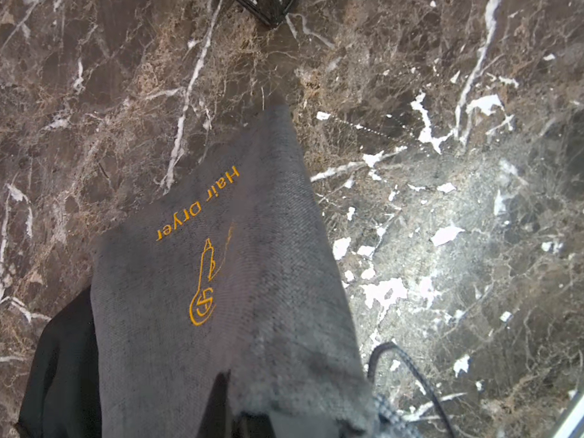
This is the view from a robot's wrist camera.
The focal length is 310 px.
(1) What's the distance from my viewpoint to pixel 129,61 in inches? Digits only.
Solution: 10.7
(2) Tell me the depth offset from pixel 77,358 to pixel 34,74. Give it in inches. Digits only.
Solution: 2.0
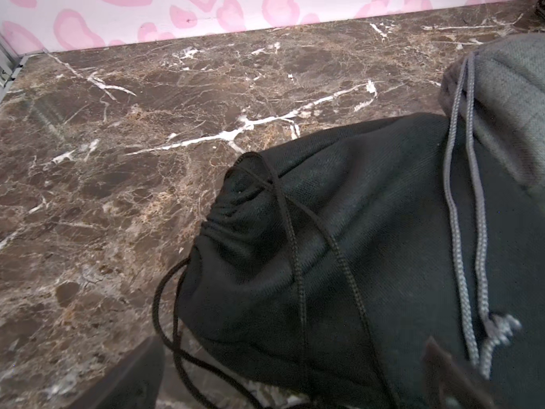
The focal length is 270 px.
(3) What's the distance from my viewpoint to pixel 165,243 in inches? Digits only.
Solution: 8.5
(4) Tell me the depth offset from pixel 6,318 to pixel 213,75. Give it in inches. Digits only.
Solution: 5.3
